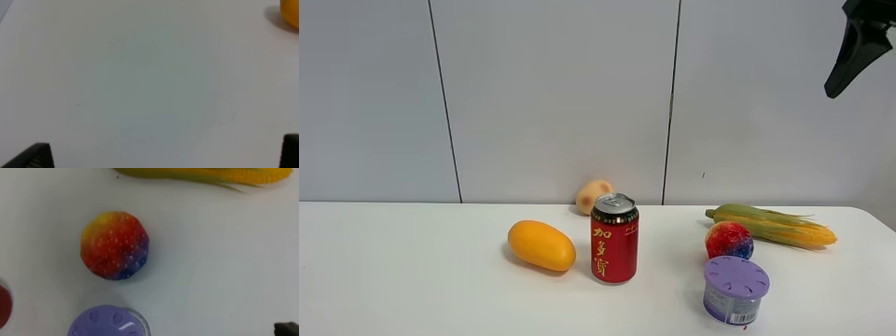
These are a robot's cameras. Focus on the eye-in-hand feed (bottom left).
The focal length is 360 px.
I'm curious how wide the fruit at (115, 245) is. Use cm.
around 6.6 cm
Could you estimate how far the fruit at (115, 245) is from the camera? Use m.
around 0.336 m
